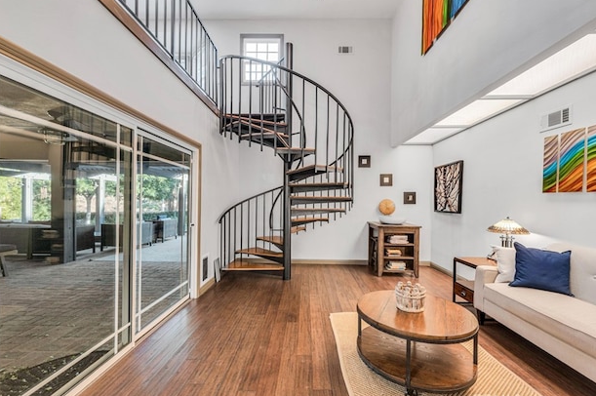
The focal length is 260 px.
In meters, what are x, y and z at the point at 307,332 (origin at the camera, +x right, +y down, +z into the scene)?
(0.10, 1.34, 2.63)

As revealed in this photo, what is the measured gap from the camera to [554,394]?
1771 millimetres

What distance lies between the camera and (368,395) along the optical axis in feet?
5.67

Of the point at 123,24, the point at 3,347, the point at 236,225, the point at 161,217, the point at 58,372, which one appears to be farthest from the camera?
the point at 236,225

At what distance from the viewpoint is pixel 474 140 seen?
3937mm

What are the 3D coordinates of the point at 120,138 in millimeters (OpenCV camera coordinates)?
(-1489, -503, 2249)

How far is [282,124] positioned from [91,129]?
104 inches

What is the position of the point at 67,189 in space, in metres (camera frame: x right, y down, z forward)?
(-1.54, -0.06, 1.79)

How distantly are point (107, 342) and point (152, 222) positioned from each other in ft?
3.64

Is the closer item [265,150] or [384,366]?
[384,366]

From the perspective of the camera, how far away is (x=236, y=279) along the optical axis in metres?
4.41

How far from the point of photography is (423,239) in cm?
530

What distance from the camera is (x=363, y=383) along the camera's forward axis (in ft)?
6.03

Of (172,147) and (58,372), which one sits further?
(172,147)

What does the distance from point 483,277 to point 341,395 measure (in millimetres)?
1968

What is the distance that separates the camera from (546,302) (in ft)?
6.94

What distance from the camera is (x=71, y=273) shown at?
1880mm

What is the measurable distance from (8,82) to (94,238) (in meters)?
1.10

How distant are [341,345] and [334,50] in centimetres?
525

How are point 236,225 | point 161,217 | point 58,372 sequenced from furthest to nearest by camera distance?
point 236,225 → point 161,217 → point 58,372

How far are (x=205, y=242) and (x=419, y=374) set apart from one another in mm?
3058

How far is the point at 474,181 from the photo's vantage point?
12.9 ft
